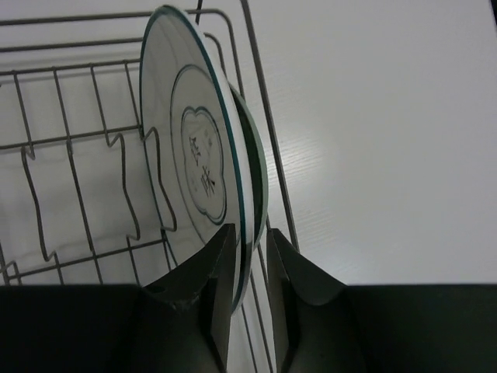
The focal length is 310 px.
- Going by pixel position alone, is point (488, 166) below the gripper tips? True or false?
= False
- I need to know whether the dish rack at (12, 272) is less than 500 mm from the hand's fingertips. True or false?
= True
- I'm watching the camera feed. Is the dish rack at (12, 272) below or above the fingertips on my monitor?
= Below
